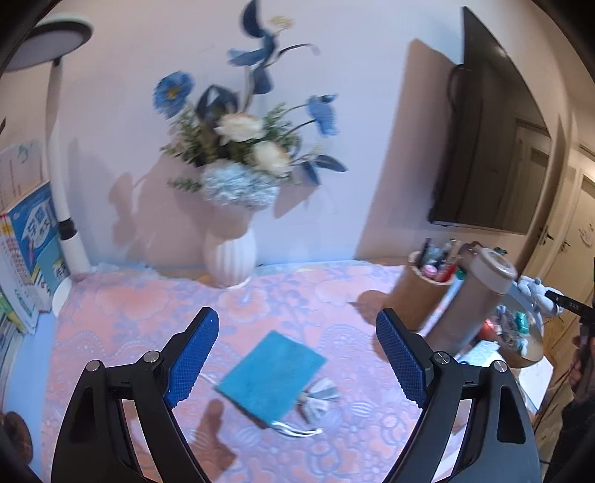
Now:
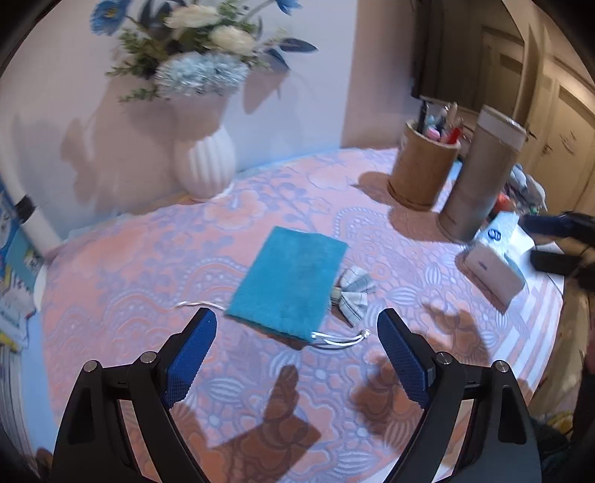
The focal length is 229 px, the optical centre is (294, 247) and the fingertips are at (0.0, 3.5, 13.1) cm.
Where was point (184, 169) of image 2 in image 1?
[210, 257]
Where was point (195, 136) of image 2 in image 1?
[224, 235]
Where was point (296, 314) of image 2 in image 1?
[266, 405]
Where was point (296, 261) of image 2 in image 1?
[280, 363]
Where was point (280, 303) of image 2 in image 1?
[257, 393]
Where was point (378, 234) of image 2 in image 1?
[357, 353]
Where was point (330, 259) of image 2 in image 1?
[305, 370]
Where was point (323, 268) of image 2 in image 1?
[297, 377]
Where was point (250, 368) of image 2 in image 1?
[222, 431]
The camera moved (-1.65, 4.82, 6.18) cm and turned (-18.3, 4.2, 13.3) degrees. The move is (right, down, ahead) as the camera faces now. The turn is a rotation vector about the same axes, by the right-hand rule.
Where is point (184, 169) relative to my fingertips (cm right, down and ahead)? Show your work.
Same point in image 1: (210, 257)
Lens distortion: too large to triangulate
Depth by eye ≈ 27.0 cm
Right of the camera ≈ -14.9 cm
Down from the camera ≈ -10.6 cm
From the fingertips = (right, down, depth) - fingertips = (-14.9, -10.6, 27.0) - (0.0, 3.5, 13.1) = (-14.9, -14.1, 13.9) cm
Would closing now pinch that exact spot? no
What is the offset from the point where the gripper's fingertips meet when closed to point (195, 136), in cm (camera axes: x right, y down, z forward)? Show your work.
Same point in image 1: (224, 235)
Lens distortion: too large to triangulate
Depth by eye ≈ 24.8 cm
Right of the camera ≈ -12.8 cm
Down from the camera ≈ -14.3 cm
From the fingertips = (right, down, depth) - fingertips = (-12.8, -14.3, 24.8) - (0.0, 3.5, 13.1) = (-12.8, -17.8, 11.7) cm
Would closing now pinch that exact spot? no
